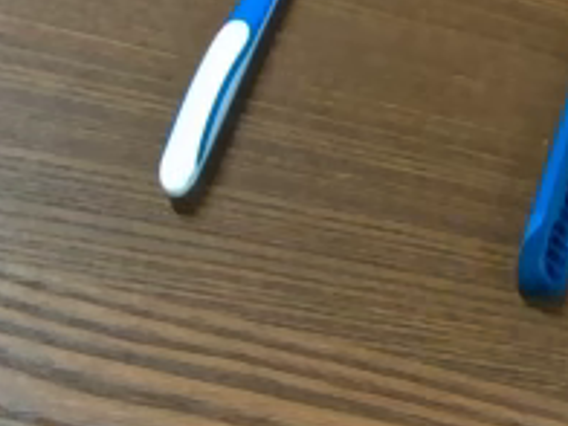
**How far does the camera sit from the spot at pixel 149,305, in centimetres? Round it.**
Approximately 21 centimetres.

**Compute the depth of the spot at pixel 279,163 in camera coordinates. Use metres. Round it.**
Approximately 0.23 metres.

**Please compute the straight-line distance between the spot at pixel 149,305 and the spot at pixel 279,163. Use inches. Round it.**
Approximately 2 inches.

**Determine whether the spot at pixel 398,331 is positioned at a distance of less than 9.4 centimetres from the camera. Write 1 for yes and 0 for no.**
0

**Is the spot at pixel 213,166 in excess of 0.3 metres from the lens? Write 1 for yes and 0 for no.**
0

